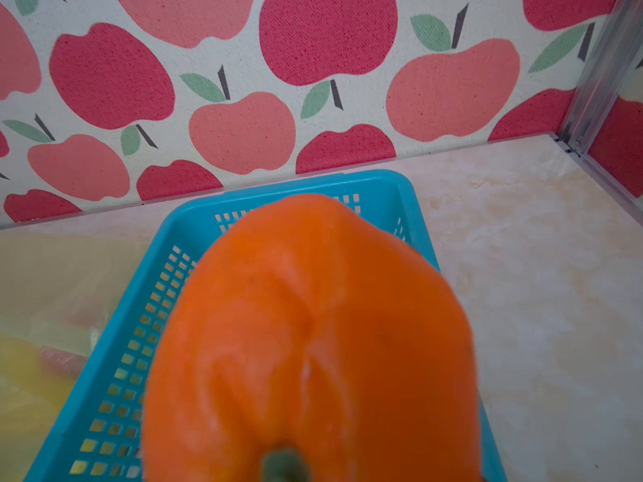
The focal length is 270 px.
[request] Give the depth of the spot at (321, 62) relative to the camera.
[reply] 38.1 cm.
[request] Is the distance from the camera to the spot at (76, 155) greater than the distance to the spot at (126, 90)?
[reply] Yes.
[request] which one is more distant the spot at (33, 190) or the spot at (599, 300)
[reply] The spot at (33, 190).
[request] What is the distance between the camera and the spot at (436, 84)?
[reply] 40.1 cm.
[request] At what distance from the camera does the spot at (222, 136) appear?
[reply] 46.1 cm.
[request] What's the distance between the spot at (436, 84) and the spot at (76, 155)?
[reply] 64.1 cm.
